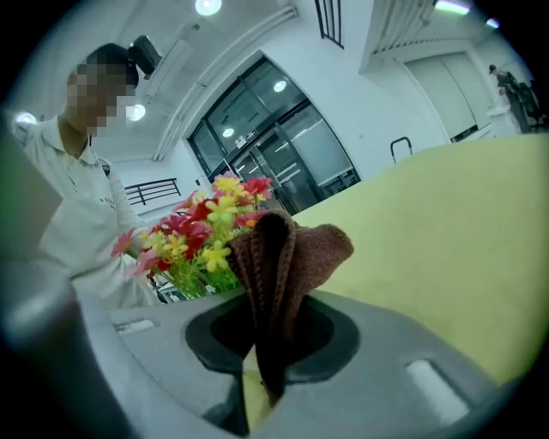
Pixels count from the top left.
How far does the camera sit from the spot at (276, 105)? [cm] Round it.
258 cm

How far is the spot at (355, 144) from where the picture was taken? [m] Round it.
2.10 m

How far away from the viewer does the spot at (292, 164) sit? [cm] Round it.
296 cm

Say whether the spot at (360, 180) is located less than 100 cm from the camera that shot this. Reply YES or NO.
NO

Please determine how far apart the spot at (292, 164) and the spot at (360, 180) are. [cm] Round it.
161 cm

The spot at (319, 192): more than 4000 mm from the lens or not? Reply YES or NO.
NO

